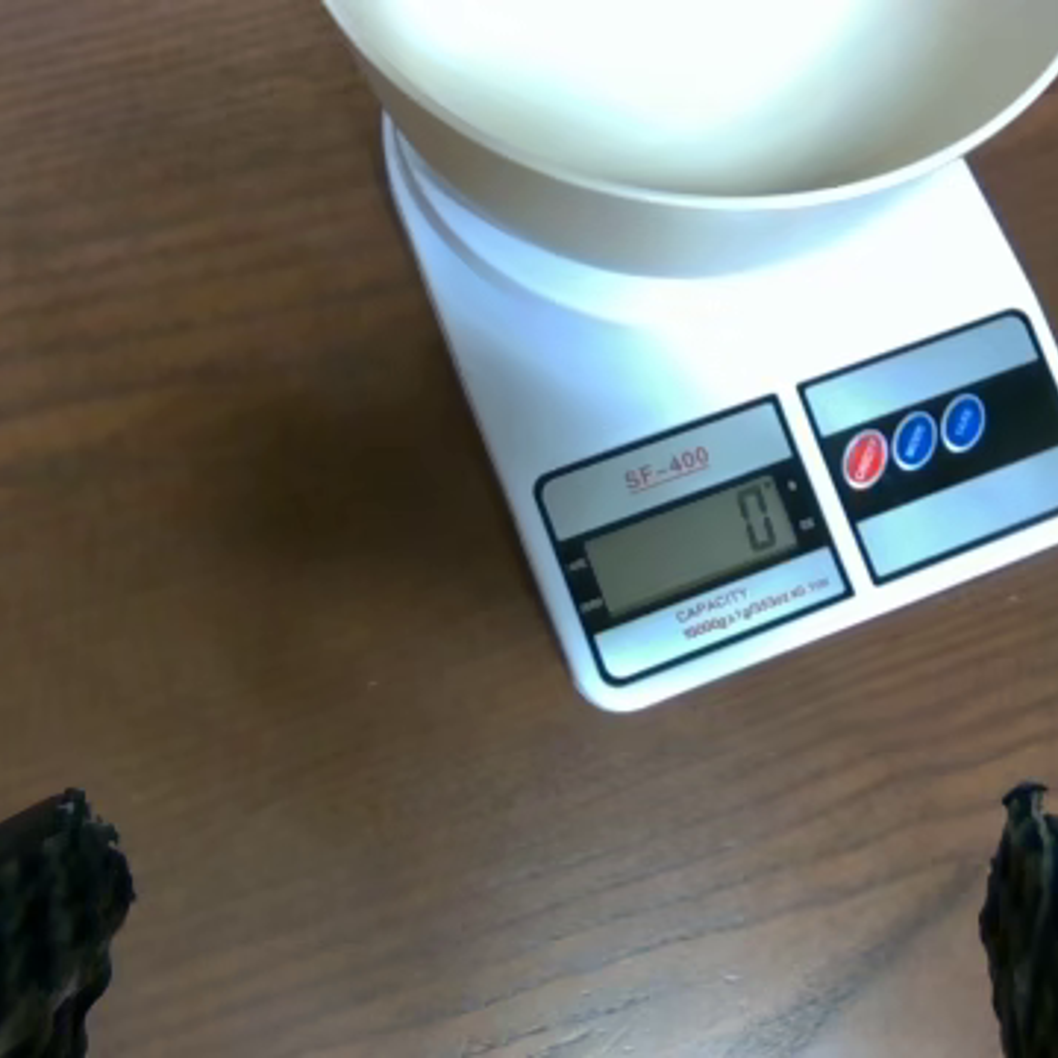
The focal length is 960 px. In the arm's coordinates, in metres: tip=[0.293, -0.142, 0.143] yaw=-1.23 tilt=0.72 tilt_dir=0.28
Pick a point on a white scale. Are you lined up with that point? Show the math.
White scale: pixel (786, 436)
Where the gripper would land if lowered straight down: (527, 820)
Error right in the image ≈ 0.064 m
Error up in the image ≈ 0.095 m
Image right, in the arm's axes = (cos(yaw), sin(yaw)) = (cos(-1.23), sin(-1.23)) = (0.334, -0.942)
Image up, in the arm's axes = (-sin(yaw), cos(yaw)) = (0.942, 0.334)
Move = error right · image right + error up · image up = 0.064 · (0.334, -0.942) + 0.095 · (0.942, 0.334) = (0.111, -0.029) m
Goal = tip + move = (0.293, -0.142) + (0.111, -0.029) = (0.404, -0.171) m
Length of the move = √(0.111² + (-0.029)²) = 0.115 m
Lined up (within 0.02 m)? 0.115 ≥ 0.02, so no
